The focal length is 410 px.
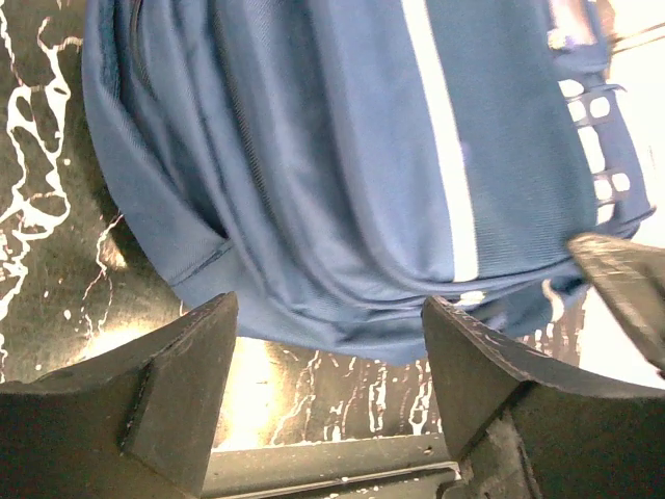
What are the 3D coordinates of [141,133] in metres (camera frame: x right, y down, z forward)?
(-0.098, -0.061, 0.206)

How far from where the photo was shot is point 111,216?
0.764 ft

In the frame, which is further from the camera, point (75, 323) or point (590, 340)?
point (590, 340)

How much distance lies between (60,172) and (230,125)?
0.10m

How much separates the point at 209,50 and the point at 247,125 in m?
0.04

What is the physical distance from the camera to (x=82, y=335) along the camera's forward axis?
22.5cm

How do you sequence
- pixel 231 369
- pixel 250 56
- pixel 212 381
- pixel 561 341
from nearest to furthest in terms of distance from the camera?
pixel 212 381
pixel 250 56
pixel 231 369
pixel 561 341

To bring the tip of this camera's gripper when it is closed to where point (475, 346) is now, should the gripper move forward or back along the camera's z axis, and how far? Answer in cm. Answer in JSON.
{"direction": "back", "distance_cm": 5.3}

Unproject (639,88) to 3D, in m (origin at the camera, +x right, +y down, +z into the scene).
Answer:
(0.547, -0.294, 0.717)

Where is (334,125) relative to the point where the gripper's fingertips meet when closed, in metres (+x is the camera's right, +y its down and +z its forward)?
(0.002, -0.077, 0.033)

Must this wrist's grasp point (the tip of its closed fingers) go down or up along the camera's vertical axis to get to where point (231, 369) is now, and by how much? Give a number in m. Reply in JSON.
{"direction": "down", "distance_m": 0.061}

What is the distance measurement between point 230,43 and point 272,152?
0.168 feet

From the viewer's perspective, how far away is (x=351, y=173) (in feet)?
0.60

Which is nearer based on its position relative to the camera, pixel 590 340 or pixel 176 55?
pixel 176 55

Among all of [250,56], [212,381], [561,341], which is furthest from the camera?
[561,341]

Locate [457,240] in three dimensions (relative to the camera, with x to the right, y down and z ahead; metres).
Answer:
(0.063, -0.006, 0.206)

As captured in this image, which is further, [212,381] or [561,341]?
[561,341]

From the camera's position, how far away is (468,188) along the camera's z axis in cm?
21.1

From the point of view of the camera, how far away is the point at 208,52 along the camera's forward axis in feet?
0.60

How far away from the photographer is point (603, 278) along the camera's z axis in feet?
0.67

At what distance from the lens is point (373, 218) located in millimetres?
186

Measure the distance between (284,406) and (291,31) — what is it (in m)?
0.25

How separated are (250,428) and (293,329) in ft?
0.36

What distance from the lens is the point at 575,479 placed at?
6.2cm

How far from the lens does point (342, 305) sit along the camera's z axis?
8.49 inches

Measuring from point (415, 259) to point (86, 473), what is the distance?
0.523 feet

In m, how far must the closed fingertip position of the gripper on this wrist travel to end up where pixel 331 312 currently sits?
0.07
